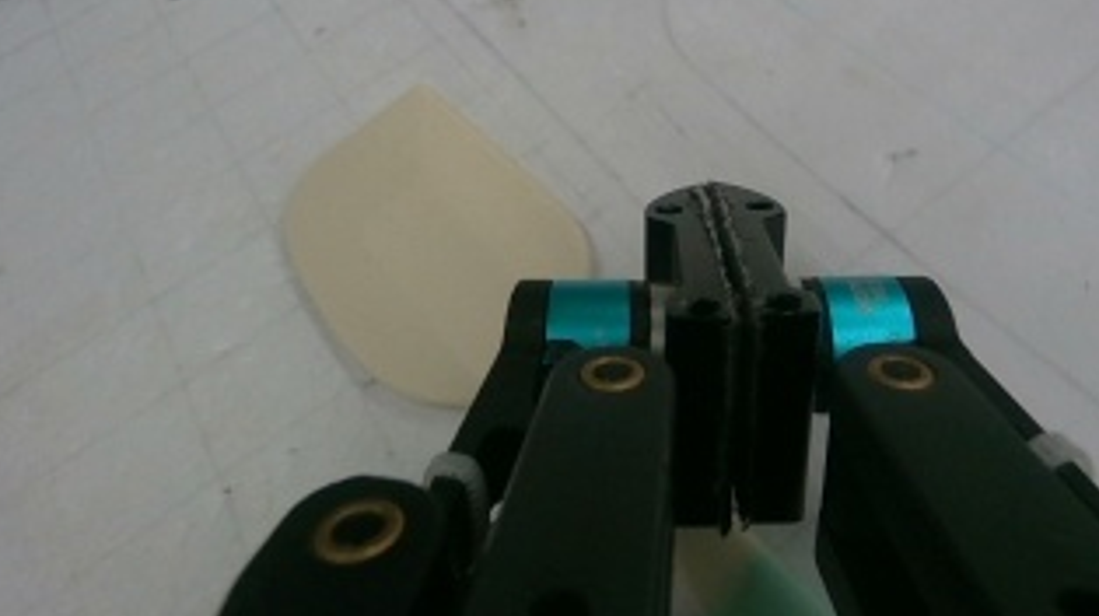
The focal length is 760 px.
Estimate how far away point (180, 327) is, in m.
0.13
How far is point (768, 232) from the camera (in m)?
0.09
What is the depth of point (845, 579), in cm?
6.7
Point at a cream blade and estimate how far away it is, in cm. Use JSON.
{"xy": [432, 239], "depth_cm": 12.9}
